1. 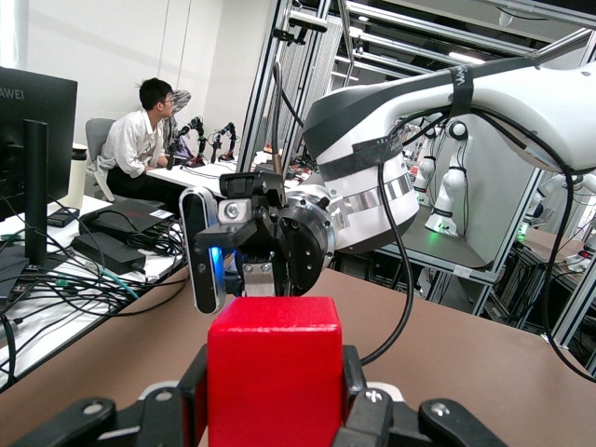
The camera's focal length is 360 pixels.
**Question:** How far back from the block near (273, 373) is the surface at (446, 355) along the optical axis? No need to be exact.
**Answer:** 81 centimeters

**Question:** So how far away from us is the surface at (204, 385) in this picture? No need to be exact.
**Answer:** 14 centimeters

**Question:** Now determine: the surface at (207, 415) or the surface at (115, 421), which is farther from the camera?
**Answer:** The surface at (207, 415)

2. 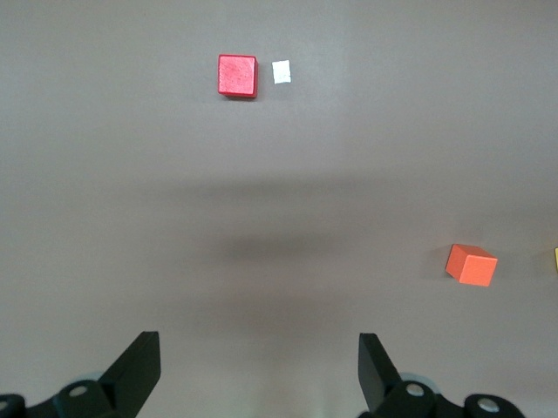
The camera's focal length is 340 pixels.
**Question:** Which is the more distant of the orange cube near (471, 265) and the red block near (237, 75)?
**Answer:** The orange cube

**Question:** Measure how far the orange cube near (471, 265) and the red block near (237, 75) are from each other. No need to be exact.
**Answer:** 44 centimeters

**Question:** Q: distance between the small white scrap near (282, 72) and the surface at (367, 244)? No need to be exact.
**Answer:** 30 centimeters

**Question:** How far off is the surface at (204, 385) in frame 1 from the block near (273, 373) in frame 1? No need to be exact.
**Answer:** 3 centimeters

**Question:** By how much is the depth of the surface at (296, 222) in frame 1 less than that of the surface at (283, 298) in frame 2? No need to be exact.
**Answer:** 24 centimeters

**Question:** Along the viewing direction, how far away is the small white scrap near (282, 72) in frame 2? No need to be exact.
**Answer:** 49 centimeters

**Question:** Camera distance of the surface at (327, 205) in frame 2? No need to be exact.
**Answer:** 54 centimeters

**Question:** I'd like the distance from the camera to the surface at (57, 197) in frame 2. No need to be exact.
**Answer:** 53 centimeters

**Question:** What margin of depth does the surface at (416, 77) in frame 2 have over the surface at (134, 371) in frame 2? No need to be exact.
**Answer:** 37 centimeters

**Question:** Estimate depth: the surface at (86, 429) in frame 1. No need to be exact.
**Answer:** 10 centimeters

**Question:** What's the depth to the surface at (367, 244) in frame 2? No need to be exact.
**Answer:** 56 centimeters

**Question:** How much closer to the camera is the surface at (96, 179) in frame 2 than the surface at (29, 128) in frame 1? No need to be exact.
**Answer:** 22 centimeters

